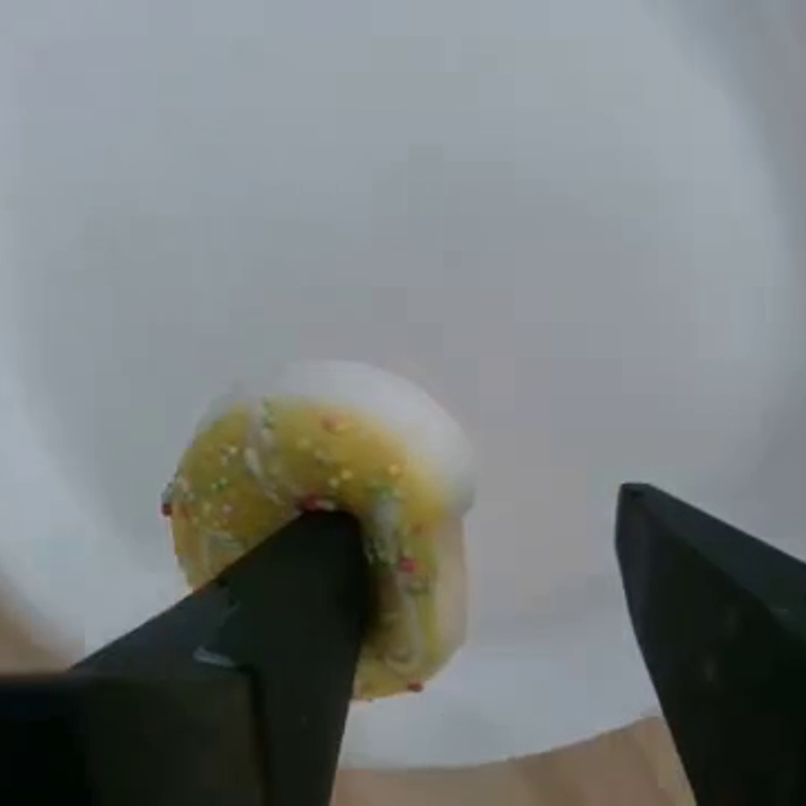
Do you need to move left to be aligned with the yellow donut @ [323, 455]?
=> yes
